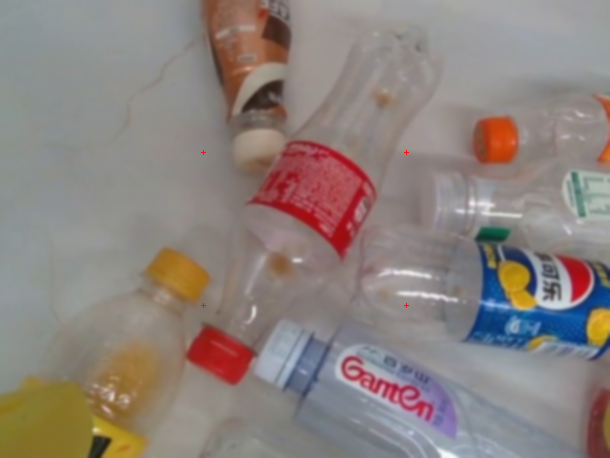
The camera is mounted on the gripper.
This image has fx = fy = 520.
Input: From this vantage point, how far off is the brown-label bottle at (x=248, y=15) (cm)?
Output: 32 cm.
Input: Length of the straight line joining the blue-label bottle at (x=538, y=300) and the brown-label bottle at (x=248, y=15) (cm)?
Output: 23 cm.
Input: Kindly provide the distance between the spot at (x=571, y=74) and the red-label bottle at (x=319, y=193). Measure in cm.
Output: 26 cm.
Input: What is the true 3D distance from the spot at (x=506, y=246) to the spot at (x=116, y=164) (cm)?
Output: 24 cm.
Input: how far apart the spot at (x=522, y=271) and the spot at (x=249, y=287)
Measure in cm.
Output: 14 cm.
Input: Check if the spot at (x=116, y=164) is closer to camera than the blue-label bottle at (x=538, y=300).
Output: No.
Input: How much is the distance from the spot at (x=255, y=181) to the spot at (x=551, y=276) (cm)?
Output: 18 cm.
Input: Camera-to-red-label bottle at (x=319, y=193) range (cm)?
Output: 27 cm.
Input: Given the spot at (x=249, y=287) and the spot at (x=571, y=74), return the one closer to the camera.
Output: The spot at (x=249, y=287).
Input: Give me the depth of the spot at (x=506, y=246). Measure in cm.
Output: 28 cm.
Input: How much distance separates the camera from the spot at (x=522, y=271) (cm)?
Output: 26 cm.
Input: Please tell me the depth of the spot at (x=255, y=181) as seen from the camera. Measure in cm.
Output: 33 cm.
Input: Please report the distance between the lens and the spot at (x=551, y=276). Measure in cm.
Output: 26 cm.
